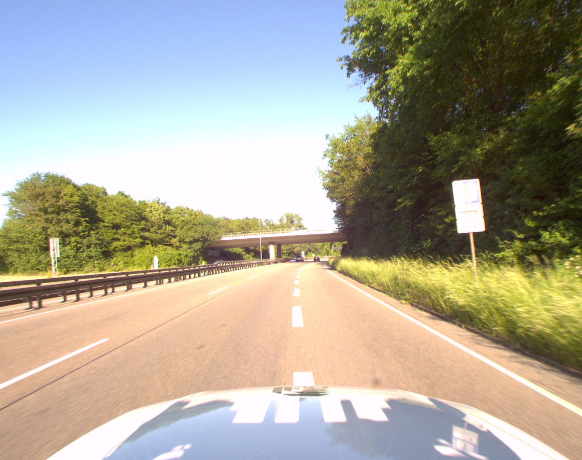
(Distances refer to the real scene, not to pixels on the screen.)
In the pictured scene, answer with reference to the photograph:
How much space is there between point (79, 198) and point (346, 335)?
72.0 metres

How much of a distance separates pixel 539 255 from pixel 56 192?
68532 millimetres

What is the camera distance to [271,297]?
12635mm

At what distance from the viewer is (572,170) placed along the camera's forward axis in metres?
9.15

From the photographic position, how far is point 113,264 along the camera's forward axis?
61.3m

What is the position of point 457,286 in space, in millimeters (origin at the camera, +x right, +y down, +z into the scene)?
(3773, 1277, 7658)

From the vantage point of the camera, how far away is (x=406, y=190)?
20.6 meters

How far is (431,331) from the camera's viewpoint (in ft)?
22.0

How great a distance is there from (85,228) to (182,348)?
211 feet

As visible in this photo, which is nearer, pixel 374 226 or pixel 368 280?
pixel 368 280

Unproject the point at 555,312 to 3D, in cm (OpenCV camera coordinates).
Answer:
(336, 103, 424)

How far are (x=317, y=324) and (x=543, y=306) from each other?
4.20 m

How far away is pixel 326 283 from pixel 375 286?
3.94 meters

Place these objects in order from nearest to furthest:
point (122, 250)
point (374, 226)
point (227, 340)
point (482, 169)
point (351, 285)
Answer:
point (227, 340)
point (482, 169)
point (351, 285)
point (374, 226)
point (122, 250)

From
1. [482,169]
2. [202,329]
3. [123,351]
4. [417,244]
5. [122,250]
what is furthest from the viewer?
[122,250]

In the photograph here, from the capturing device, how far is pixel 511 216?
430 inches

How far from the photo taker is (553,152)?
33.0 ft

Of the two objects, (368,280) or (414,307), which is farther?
(368,280)

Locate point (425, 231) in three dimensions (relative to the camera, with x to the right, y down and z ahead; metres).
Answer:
(7.99, 0.12, 20.31)

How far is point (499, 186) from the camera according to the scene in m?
11.7

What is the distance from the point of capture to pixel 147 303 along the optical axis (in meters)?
11.5

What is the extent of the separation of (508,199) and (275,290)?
953 centimetres

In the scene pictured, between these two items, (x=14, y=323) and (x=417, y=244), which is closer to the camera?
(x=14, y=323)
